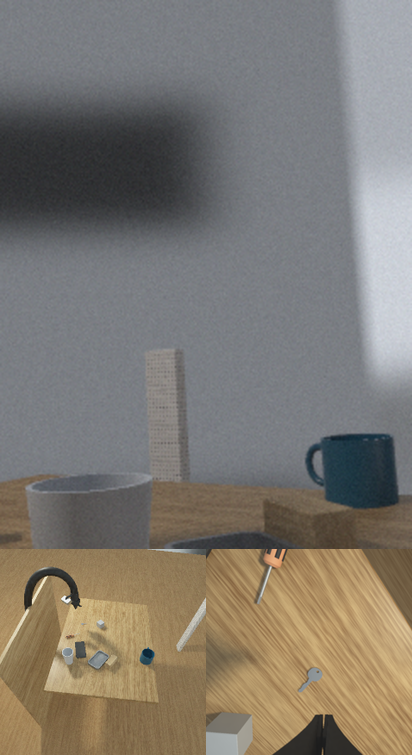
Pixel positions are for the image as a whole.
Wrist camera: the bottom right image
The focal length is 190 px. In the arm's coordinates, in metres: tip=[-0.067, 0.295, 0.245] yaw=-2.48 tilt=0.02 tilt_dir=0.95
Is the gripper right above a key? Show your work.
Key: pixel (312, 677)
Where the gripper would land: (333, 649)
Error right in the picture ≈ -0.031 m
Error up in the picture ≈ -0.040 m
Picture right, in the arm's axes = (cos(yaw), sin(yaw)) = (cos(-2.48), sin(-2.48)) = (-0.789, -0.614)
Picture up, in the arm's axes = (-sin(yaw), cos(yaw)) = (0.614, -0.789)
Move = error right × picture right + error up × picture up = -0.031 × (-0.789, -0.614) + (-0.040) × (0.614, -0.789) = (0.000, 0.051) m
Target = tip + move = (-0.067, 0.295) + (0.000, 0.051) = (-0.067, 0.346) m
Length of the move = √(0.000² + 0.051²) = 0.051 m
Lined up (within 0.02 m)? 0.051 ≥ 0.02, so no
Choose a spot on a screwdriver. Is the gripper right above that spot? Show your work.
Screwdriver: pixel (273, 560)
Where the gripper would land: (333, 649)
Error right in the picture ≈ -0.069 m
Error up in the picture ≈ 0.110 m
Picture right, in the arm's axes = (cos(yaw), sin(yaw)) = (cos(-2.48), sin(-2.48)) = (-0.789, -0.614)
Picture up, in the arm's axes = (-sin(yaw), cos(yaw)) = (0.614, -0.789)
Move = error right × picture right + error up × picture up = -0.069 × (-0.789, -0.614) + 0.110 × (0.614, -0.789) = (0.122, -0.044) m
Target = tip + move = (-0.067, 0.295) + (0.122, -0.044) = (0.055, 0.251) m
Length of the move = √(0.122² + (-0.044)²) = 0.130 m
Lined up (within 0.02 m)? 0.130 ≥ 0.02, so no
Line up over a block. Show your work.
Block: pixel (228, 734)
Where the gripper would land: (333, 649)
Error right in the picture ≈ -0.137 m
Error up in the picture ≈ -0.105 m
Picture right, in the arm's axes = (cos(yaw), sin(yaw)) = (cos(-2.48), sin(-2.48)) = (-0.789, -0.614)
Picture up, in the arm's axes = (-sin(yaw), cos(yaw)) = (0.614, -0.789)
Move = error right × picture right + error up × picture up = -0.137 × (-0.789, -0.614) + (-0.105) × (0.614, -0.789) = (0.044, 0.167) m
Target = tip + move = (-0.067, 0.295) + (0.044, 0.167) = (-0.023, 0.462) m
Length of the move = √(0.044² + 0.167²) = 0.173 m
Lined up before the move (within 0.02 m)? 0.173 ≥ 0.02, so no
